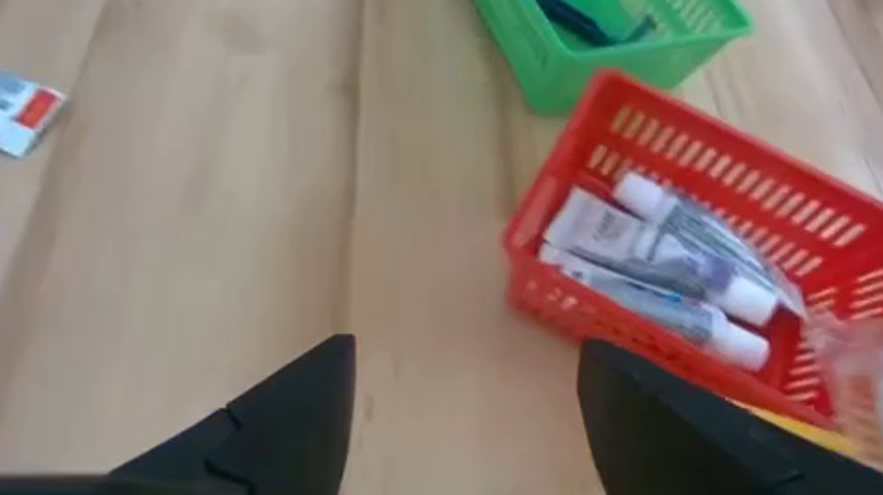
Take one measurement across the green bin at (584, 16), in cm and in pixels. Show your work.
True size ~ 13.5 cm
Edge pixels: (483, 16), (746, 16)
Apparent size = 746 - 483 = 263 px
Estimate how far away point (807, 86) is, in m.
0.367
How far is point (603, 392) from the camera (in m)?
0.097
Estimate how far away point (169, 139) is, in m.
0.283
